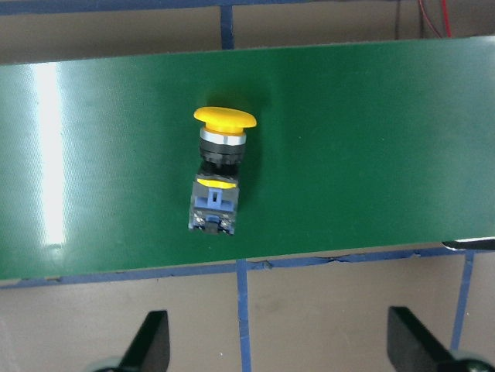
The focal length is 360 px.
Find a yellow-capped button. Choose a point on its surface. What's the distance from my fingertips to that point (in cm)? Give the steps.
Where the fingertips would meet: pixel (275, 315), depth ≈ 16.0 cm
Yellow-capped button: pixel (229, 122), depth ≈ 22.4 cm
Forward = object depth - fingertip depth = 22.4 - 16.0 = 6.4 cm
Right of the fingertips ≈ -2.4 cm
Down from the fingertips ≈ -9.7 cm
Straight-line distance = √(forward² + right² + down²) = √(6.4² + (-2.4)² + (-9.7)²) = 11.9 cm
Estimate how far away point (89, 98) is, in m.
0.23
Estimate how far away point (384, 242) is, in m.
0.28
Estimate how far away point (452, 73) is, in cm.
24.6
